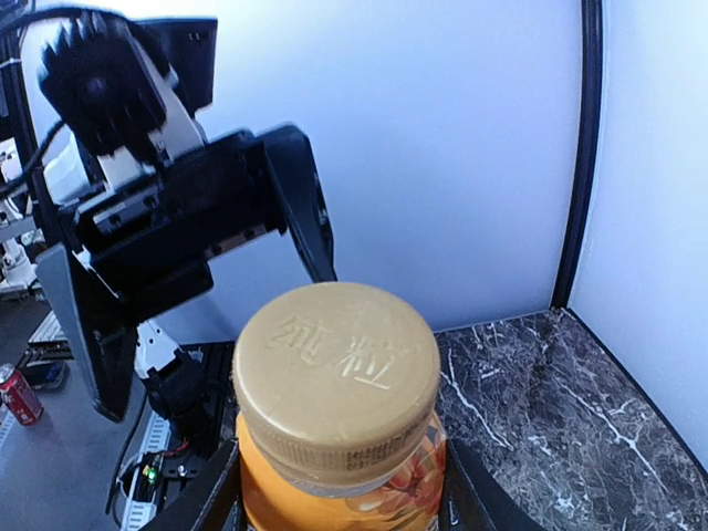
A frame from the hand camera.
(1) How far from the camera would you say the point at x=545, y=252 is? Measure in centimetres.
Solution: 72.2 centimetres.
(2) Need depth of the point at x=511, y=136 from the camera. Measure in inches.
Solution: 23.5 inches.
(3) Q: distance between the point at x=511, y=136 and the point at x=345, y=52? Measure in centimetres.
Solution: 32.0 centimetres.
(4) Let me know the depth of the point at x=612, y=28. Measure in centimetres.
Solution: 46.2 centimetres.
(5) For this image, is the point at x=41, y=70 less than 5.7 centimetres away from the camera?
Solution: No.
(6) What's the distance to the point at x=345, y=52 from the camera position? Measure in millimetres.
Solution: 505 millimetres.
